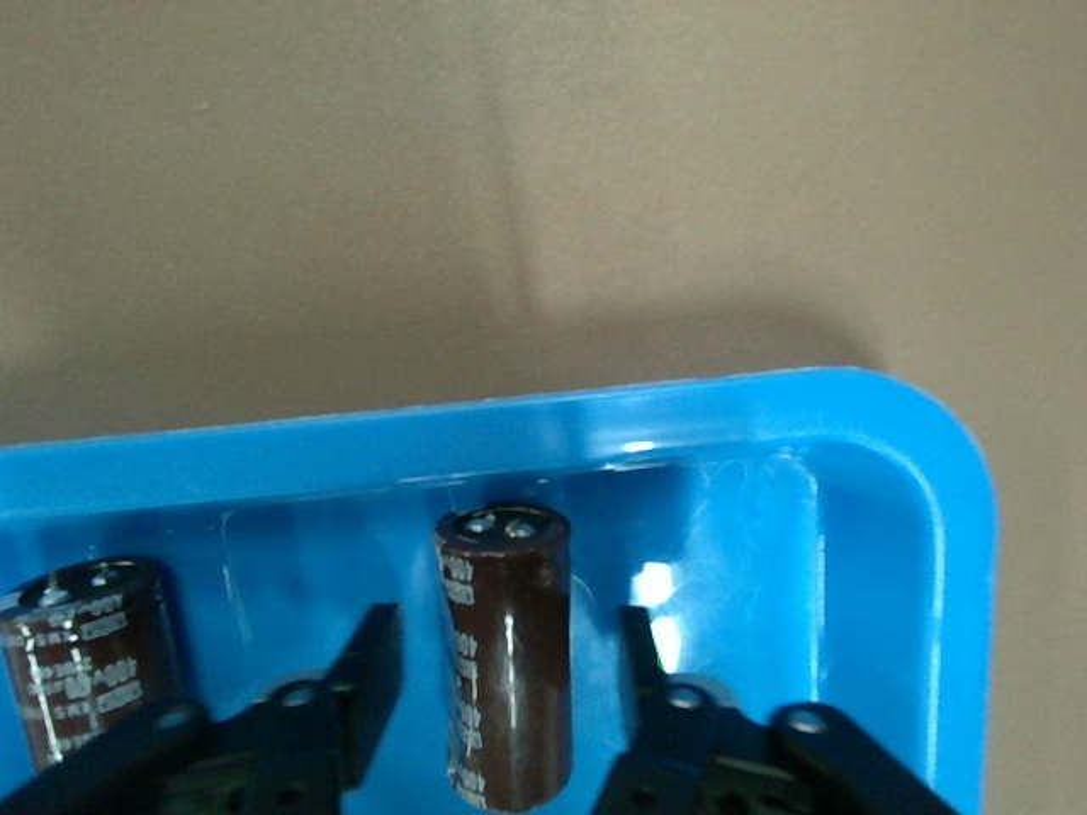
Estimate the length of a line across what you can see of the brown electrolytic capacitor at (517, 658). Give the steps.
True span ≈ 2.4 cm
Endpoints: (451, 659), (569, 658)
Span in the image = √((569 - 451)² + (659 - 658)²) = 118 px
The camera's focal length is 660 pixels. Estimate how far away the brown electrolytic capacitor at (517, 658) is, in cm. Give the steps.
Depth = focal length × true span / span in the image = 660 × 2.4 / 118 = 13.4 cm
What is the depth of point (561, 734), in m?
0.139
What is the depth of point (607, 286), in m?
0.149
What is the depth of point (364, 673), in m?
0.132
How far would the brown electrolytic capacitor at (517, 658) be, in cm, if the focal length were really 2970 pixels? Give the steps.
Depth = focal length × true span / span in the image = 2970 × 2.4 / 118 = 60.4 cm
